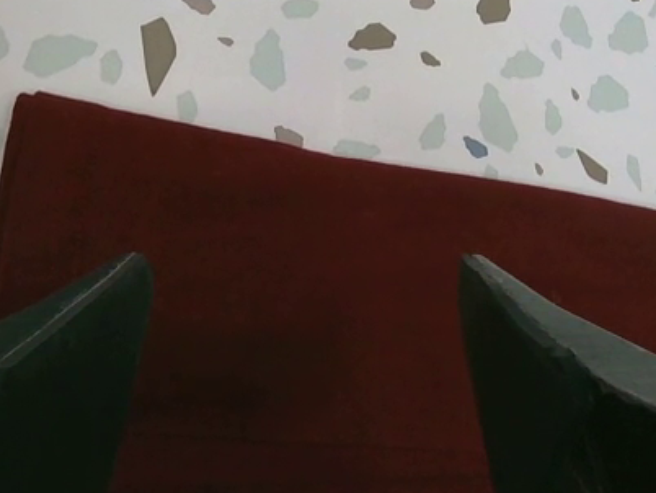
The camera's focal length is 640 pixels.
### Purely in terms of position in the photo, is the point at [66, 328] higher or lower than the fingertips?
lower

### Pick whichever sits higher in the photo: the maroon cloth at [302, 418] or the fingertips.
the fingertips

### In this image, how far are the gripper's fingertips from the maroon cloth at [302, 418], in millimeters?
77

